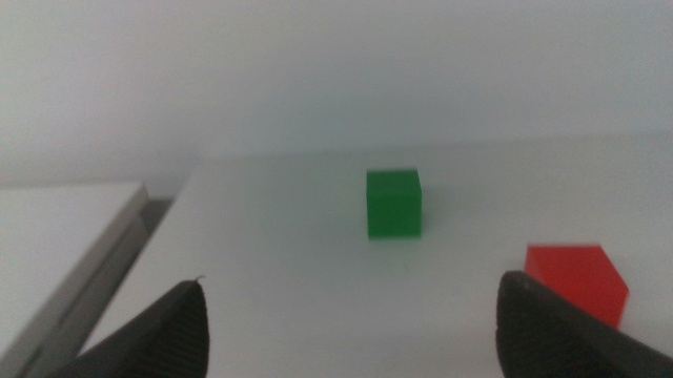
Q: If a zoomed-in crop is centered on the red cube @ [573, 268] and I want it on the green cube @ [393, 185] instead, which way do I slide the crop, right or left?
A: Left.
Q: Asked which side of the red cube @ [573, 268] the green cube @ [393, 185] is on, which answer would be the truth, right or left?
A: Left.
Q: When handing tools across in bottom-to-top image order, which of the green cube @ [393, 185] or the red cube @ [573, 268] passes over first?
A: The red cube.
